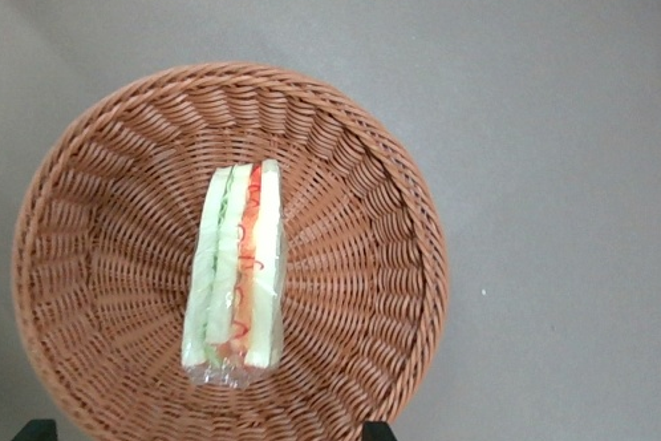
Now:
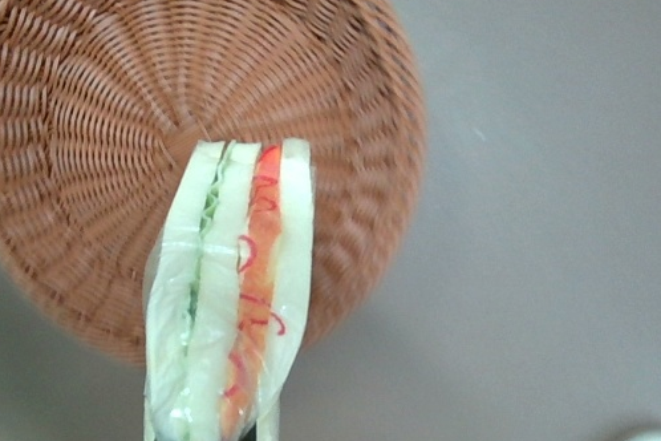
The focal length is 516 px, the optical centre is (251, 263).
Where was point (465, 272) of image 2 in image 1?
[458, 408]
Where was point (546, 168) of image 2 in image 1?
[536, 326]
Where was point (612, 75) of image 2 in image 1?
[596, 257]
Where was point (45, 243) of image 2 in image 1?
[78, 351]
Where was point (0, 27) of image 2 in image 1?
[71, 158]
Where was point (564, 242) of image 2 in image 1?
[545, 390]
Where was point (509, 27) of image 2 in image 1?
[517, 207]
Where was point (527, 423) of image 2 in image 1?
out of view
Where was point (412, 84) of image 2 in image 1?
[441, 263]
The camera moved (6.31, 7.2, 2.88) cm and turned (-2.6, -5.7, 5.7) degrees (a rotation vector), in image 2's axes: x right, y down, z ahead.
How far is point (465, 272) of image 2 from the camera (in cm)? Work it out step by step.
Same point in image 1: (458, 408)
Lens distortion: small
Corrected for the turn = (458, 408) rotated by (2.6, 5.7, -5.7) degrees = (531, 365)
Disparity in y = 365 - 272 = 93 px
Pixels from centre = 365 - 263 = 102 px
Depth = (focal length * move down - pixels from centre * move ahead) / disparity = (516 * 7.2 - 102 * 2.88) / 93 = (3715.2 - 293.76) / 93 = 3421.44 / 93 = 36.8 cm
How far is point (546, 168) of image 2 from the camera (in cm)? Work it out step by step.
Same point in image 1: (536, 326)
Lens distortion: small
Corrected for the turn = (536, 326) rotated by (2.6, 5.7, -5.7) degrees = (610, 273)
Disparity in y = 273 - 168 = 105 px
Pixels from centre = 273 - 263 = 10 px
Depth = (focal length * move down - pixels from centre * move ahead) / disparity = (516 * 7.2 - 10 * 2.88) / 105 = (3715.2 - 28.8) / 105 = 3686.4 / 105 = 35.1 cm
